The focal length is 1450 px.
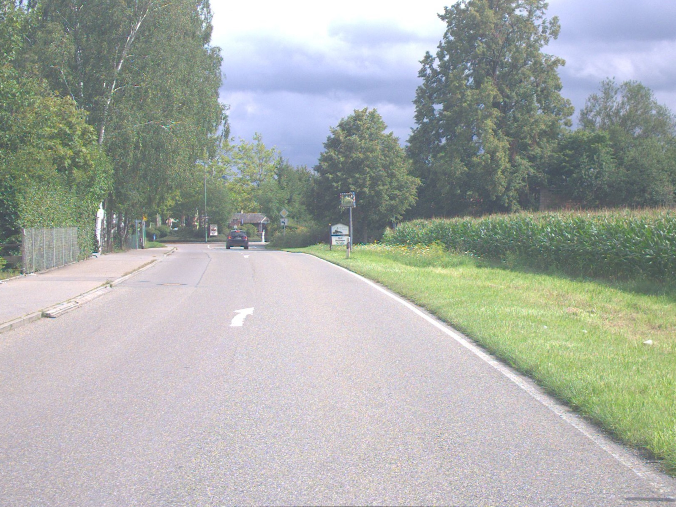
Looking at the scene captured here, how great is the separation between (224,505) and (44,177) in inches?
1321

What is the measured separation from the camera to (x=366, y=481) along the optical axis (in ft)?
28.5

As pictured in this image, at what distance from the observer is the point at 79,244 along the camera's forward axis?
4801 centimetres

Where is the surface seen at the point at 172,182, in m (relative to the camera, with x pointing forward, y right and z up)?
(78.83, -9.02, 3.82)

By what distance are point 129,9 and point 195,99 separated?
6.67 metres

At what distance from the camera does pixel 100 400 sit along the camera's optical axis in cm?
1281

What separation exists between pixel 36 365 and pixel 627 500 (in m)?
9.46

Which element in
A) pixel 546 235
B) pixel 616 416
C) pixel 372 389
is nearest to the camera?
pixel 616 416

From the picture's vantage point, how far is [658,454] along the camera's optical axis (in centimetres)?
963

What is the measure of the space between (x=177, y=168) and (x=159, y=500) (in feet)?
220

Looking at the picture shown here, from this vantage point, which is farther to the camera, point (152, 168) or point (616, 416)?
point (152, 168)

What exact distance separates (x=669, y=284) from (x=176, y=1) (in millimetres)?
37526

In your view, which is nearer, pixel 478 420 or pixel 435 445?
pixel 435 445

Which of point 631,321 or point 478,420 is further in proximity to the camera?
point 631,321

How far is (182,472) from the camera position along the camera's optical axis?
29.9 ft

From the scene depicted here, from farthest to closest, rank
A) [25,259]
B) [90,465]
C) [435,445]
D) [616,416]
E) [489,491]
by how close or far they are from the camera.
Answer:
[25,259] > [616,416] > [435,445] > [90,465] > [489,491]

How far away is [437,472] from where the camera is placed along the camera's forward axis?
916 cm

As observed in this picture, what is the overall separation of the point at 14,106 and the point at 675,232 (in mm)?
18318

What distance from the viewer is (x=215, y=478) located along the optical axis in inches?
351

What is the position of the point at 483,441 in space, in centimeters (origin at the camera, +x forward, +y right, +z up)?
(1052, 106, -136)

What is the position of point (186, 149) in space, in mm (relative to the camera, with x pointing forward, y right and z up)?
(67527, -7058, 4825)

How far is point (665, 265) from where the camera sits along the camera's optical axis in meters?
35.4

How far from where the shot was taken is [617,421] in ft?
35.6
